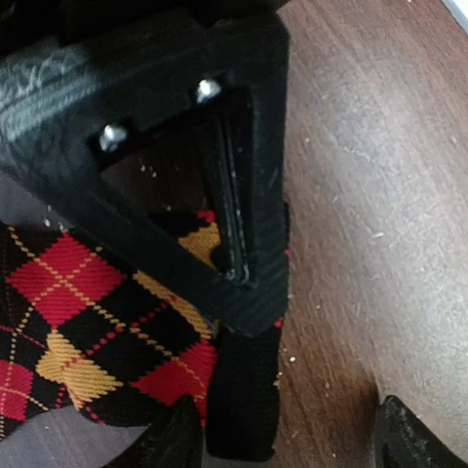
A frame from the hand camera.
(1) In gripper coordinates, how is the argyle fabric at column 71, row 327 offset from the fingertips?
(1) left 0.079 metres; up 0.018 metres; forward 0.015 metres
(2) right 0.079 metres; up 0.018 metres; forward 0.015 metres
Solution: 1
